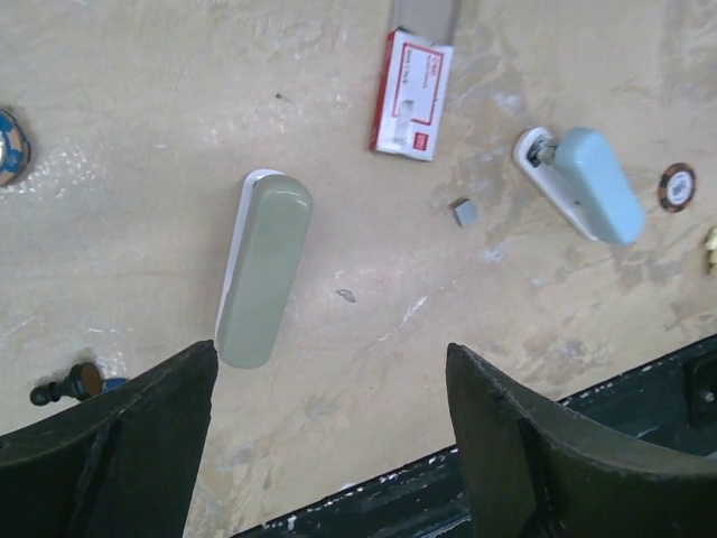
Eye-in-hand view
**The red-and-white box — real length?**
approximately 67 millimetres

